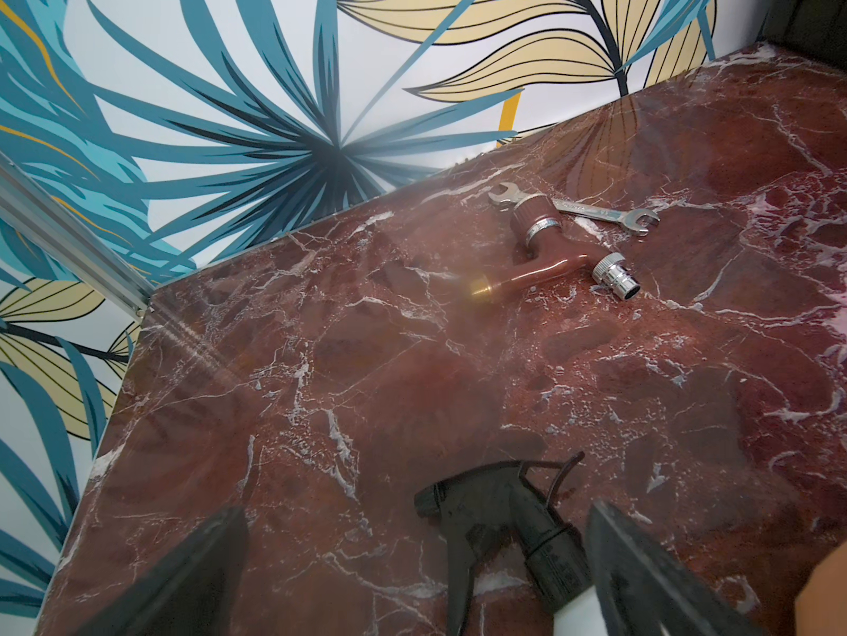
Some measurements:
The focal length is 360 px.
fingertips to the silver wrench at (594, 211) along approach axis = 0.25 m
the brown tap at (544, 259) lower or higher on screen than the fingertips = higher
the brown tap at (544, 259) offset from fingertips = 0.10 m to the right, then 0.00 m up, then 0.20 m forward
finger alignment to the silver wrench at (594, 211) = 0.16 m to the right, then 0.02 m up
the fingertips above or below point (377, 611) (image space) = above
